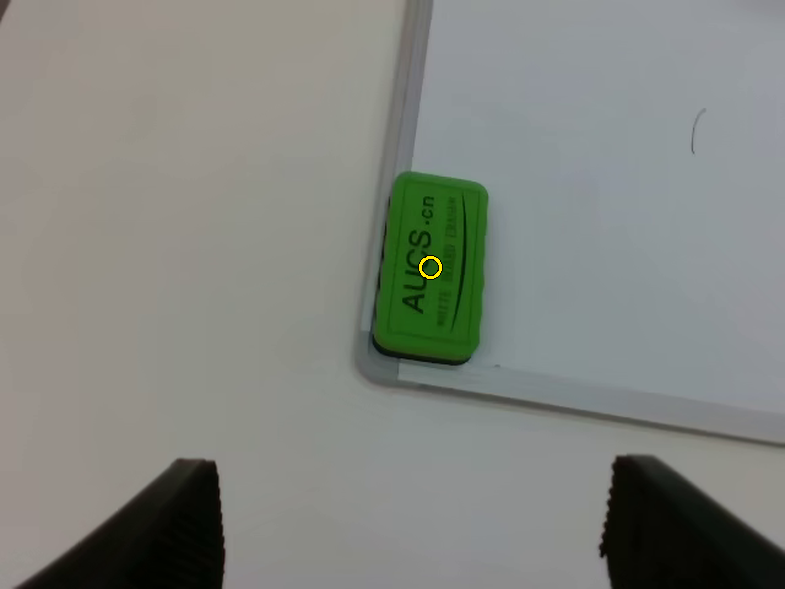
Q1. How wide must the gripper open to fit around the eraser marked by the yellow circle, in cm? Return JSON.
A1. {"value_cm": 5.5}

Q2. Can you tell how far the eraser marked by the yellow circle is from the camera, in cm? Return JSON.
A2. {"value_cm": 40.3}

